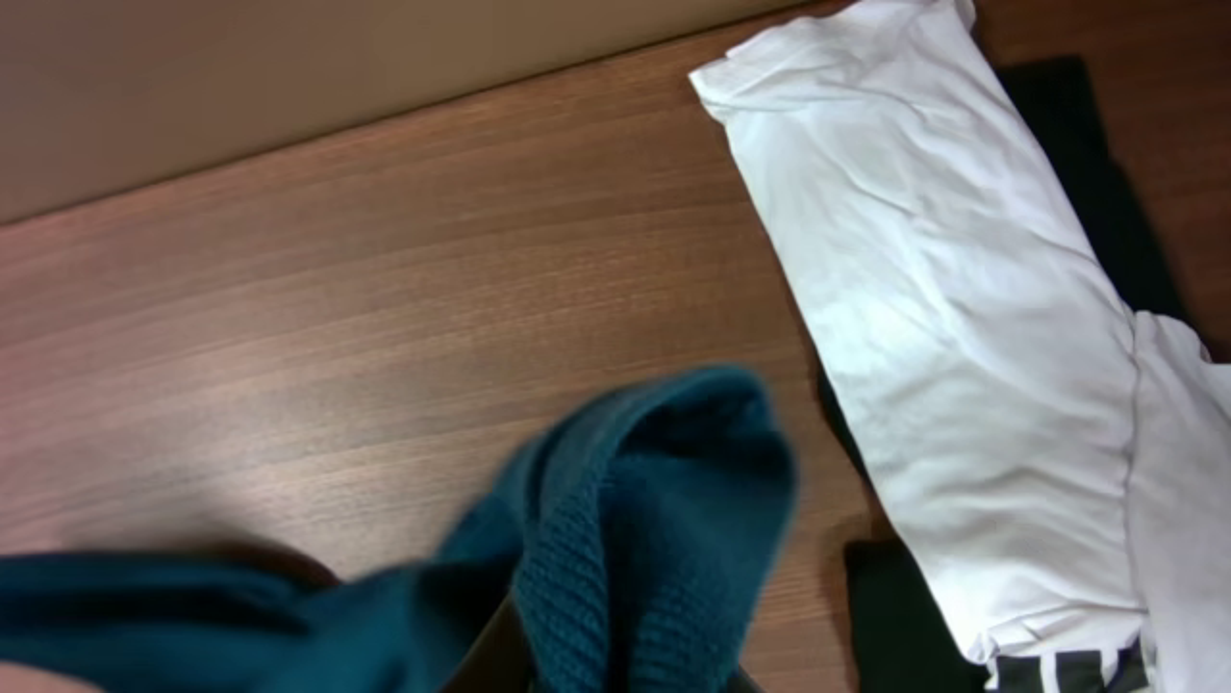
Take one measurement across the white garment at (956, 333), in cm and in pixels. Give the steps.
Real size ≈ 16.5 cm
Endpoints: (835, 389), (1100, 269)
Apparent size = sqrt((1100 - 835)^2 + (389 - 269)^2) = 291 px
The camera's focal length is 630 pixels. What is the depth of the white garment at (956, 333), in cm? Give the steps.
Depth = focal length * real size / apparent size = 630 * 16.5 / 291 = 35.7 cm
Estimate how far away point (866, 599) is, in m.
0.355
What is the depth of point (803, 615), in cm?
37.2
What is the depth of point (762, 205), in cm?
40.6
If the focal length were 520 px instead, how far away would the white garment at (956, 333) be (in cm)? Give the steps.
Depth = focal length * real size / apparent size = 520 * 16.5 / 291 = 29.5 cm
